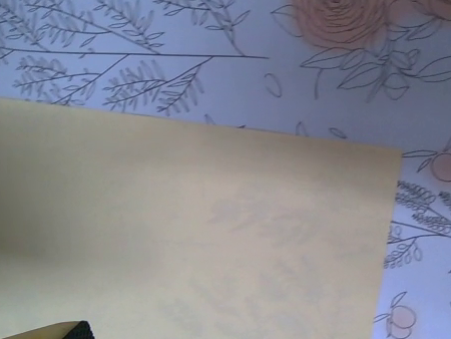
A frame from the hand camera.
| the yellow paper sheet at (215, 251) depth value (mm) | 168 |
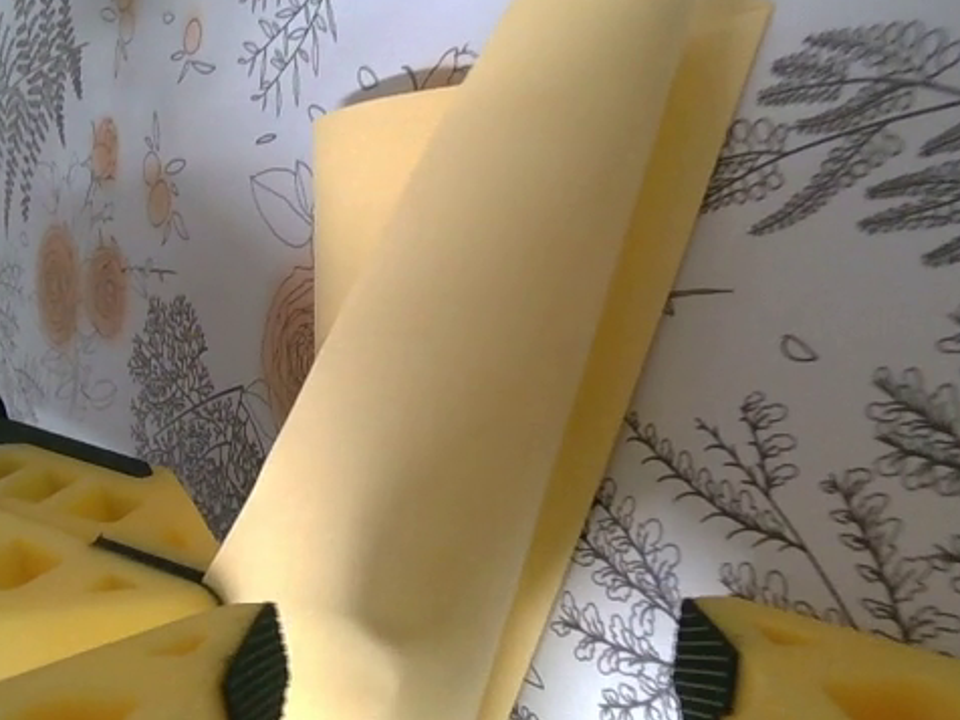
| the yellow paper at (422, 456) depth value (mm) | 95 |
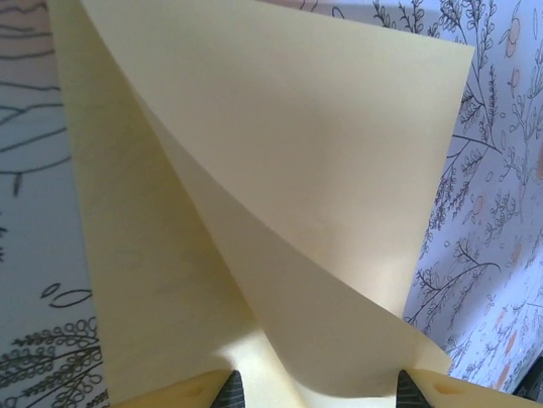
| the paper at (283, 130) depth value (mm) | 82 |
